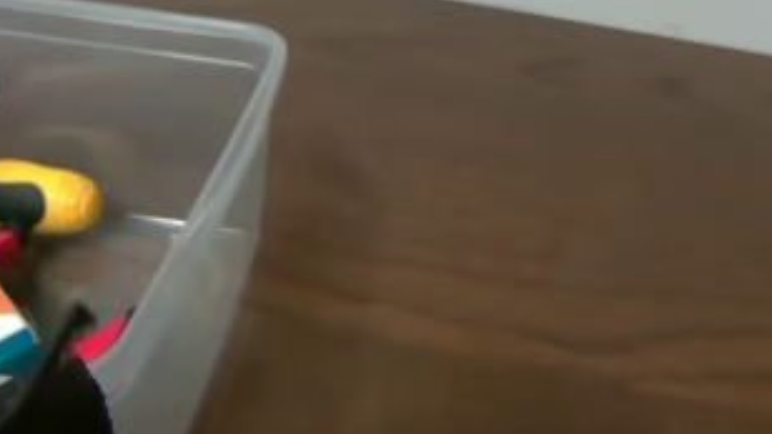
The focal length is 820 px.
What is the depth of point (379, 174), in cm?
42.6
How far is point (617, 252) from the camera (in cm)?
40.0
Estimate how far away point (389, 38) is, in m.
0.56
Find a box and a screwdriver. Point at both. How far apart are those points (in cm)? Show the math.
Box: pixel (134, 101), depth ~ 33.7 cm
Screwdriver: pixel (18, 194), depth ~ 30.3 cm
Gap in the image plane ~ 4.6 cm
Depth gap = 33.7 - 30.3 = 3.4 cm
Distance = sqrt(gap in the image plane**2 + depth gap**2) = sqrt(4.6**2 + 3.4**2) = 5.7 cm
